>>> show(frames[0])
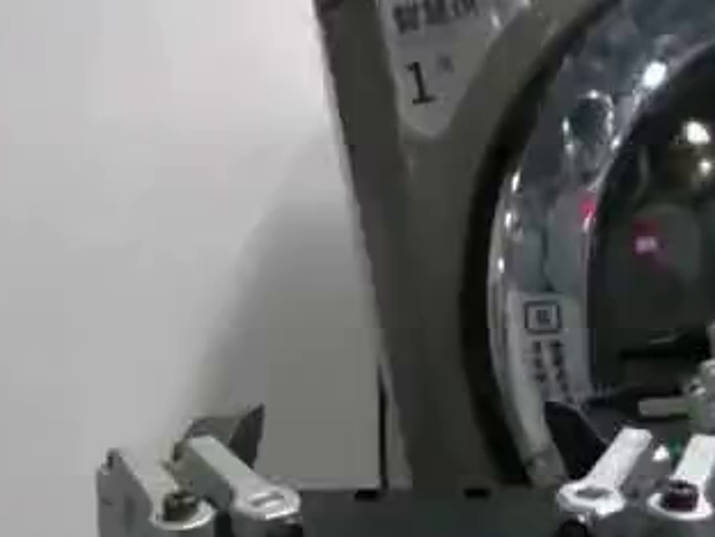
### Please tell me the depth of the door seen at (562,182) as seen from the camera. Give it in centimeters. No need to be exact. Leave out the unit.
53

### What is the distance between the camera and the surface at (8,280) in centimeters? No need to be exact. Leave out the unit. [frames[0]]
138

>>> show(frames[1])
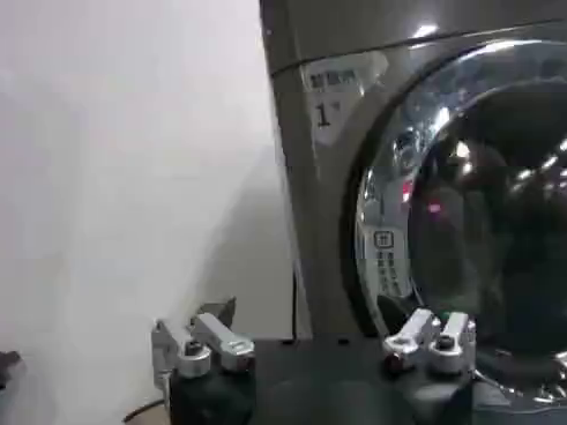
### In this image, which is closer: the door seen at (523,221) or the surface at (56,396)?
door seen at (523,221)

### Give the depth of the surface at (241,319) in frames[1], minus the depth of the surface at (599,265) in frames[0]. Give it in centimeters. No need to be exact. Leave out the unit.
74

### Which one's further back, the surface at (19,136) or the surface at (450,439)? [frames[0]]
surface at (19,136)

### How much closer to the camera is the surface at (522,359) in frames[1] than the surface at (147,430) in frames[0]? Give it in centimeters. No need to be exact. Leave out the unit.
81

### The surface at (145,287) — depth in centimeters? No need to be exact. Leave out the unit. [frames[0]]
136

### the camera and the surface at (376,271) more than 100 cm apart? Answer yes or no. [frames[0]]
No.

